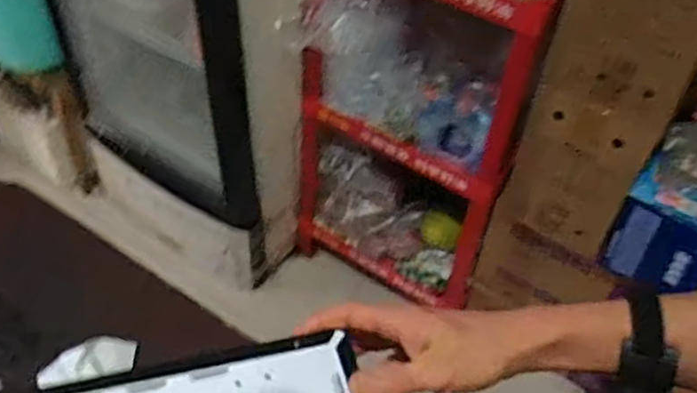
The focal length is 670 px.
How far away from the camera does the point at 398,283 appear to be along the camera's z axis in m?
1.632

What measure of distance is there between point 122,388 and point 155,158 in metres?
1.273

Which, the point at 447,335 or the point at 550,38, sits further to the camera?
the point at 550,38

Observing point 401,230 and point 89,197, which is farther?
point 89,197

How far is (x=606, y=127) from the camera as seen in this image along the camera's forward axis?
1116mm

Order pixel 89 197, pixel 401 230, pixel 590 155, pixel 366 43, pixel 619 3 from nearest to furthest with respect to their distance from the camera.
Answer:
pixel 619 3, pixel 590 155, pixel 366 43, pixel 401 230, pixel 89 197

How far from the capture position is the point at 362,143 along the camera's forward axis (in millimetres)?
1444

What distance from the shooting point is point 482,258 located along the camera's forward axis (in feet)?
4.912

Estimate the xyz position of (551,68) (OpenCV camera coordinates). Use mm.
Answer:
(342, -216, 1107)

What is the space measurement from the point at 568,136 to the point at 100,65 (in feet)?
3.537

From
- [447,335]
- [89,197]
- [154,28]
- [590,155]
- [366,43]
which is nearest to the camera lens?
[447,335]

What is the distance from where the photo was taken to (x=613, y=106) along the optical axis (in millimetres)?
1095

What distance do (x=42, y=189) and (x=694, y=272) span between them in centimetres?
175.8

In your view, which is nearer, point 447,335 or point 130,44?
point 447,335

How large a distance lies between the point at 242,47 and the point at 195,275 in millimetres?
765

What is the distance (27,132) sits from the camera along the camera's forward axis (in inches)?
75.12

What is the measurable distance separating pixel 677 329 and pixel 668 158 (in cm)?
78.1

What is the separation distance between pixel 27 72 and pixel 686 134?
4.960 ft

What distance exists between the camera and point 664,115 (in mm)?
1072

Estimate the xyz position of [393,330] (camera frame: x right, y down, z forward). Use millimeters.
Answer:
(33, 94, 481)

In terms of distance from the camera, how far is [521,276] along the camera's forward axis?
1506 millimetres

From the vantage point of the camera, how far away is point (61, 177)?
1977 millimetres

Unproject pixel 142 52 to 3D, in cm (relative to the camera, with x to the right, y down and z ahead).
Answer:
(-45.3, -31.8, 148.2)
